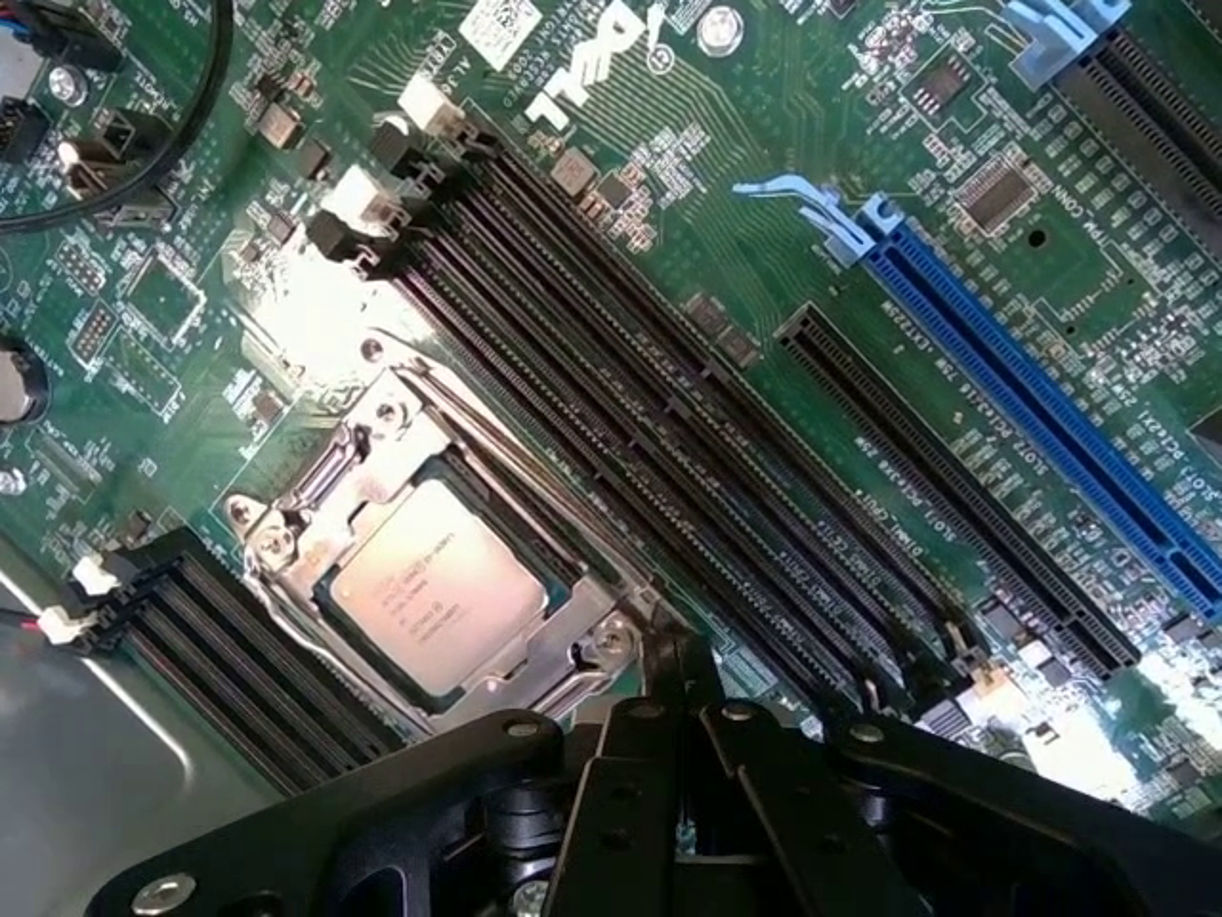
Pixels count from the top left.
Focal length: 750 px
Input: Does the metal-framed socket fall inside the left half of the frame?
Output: Yes
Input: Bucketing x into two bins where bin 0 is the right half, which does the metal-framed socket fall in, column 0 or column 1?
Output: Column 1
